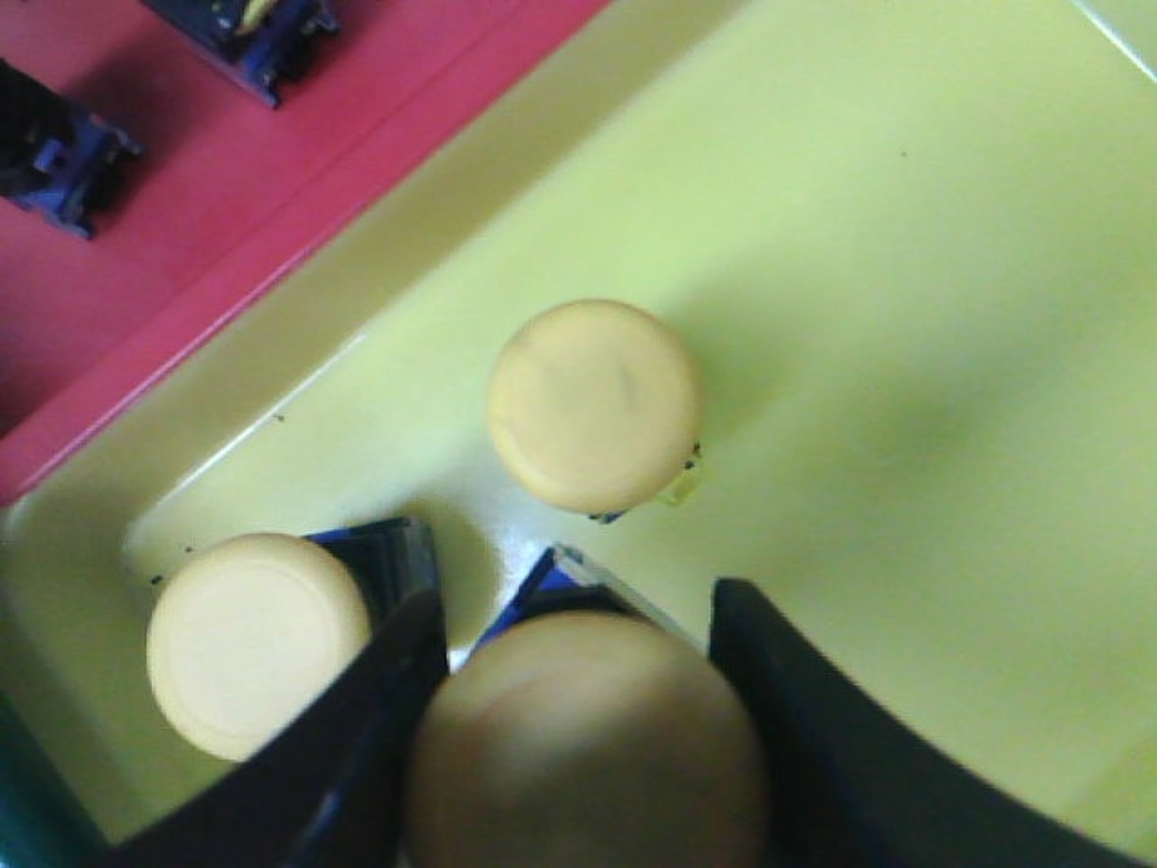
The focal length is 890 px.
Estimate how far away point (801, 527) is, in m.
0.22
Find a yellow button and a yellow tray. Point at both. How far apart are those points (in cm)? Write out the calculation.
Yellow button: pixel (597, 396), depth ≈ 15.4 cm
Yellow tray: pixel (886, 207), depth ≈ 22.7 cm
Offset in the image plane ≈ 9.0 cm
Depth offset = 22.7 - 15.4 = 7.3 cm
Total distance = sqrt(offset in the image plane^2 + depth offset^2) = sqrt(9.0^2 + 7.3^2) = 11.6 cm
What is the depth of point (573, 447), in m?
0.15
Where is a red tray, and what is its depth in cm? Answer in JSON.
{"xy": [243, 188], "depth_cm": 24.4}
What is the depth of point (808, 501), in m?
0.22
